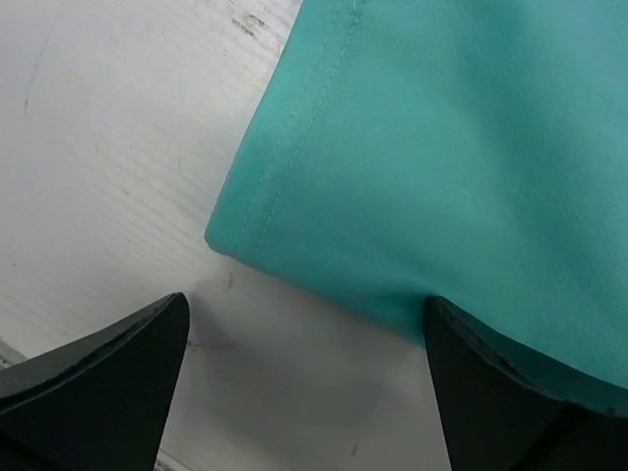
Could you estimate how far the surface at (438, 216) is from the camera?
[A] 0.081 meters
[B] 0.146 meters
B
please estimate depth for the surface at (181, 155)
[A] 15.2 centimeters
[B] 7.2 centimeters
A
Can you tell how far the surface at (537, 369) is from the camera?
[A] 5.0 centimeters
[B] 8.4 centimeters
B
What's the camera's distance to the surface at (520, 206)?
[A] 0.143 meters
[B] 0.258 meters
A
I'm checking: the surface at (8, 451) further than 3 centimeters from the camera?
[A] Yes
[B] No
A
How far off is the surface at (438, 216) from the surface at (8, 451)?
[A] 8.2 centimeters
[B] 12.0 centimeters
B
